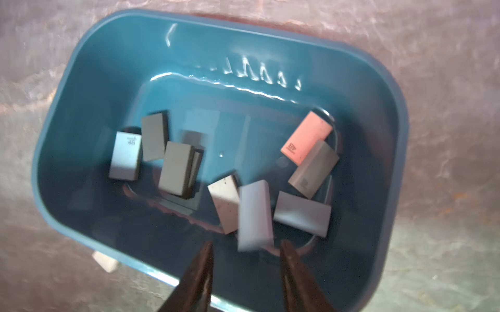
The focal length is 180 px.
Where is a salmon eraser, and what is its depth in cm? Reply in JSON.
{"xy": [313, 130], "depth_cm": 16.0}
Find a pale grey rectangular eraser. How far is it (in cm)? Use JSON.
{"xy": [177, 160], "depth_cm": 16.3}
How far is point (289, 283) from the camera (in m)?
0.065
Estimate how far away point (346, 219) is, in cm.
13.5
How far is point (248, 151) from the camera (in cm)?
17.5
